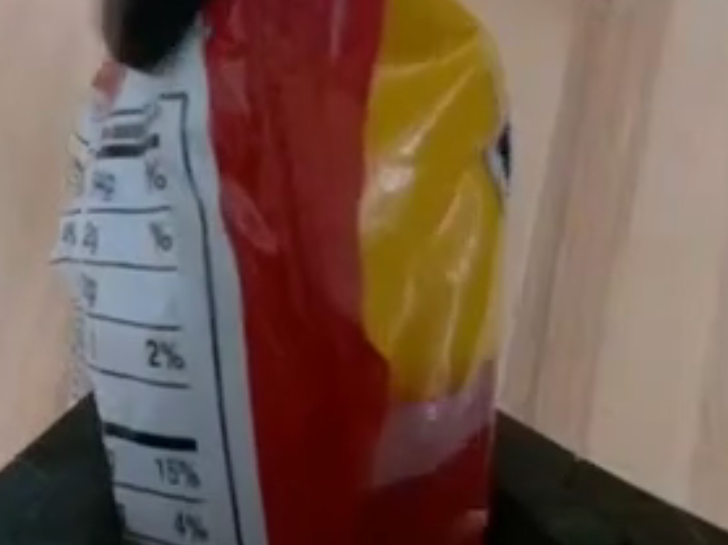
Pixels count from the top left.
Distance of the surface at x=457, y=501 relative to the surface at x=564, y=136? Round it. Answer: About 16 cm.
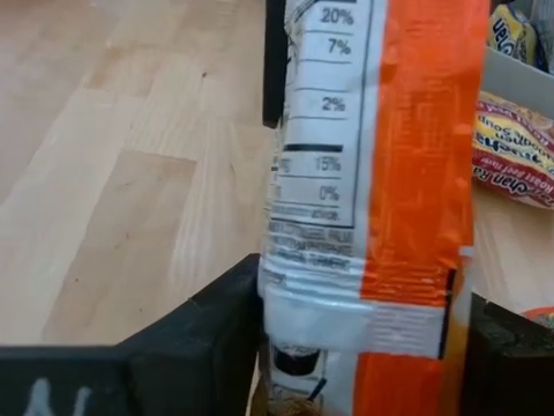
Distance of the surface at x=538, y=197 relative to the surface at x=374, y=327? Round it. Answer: About 26 cm.
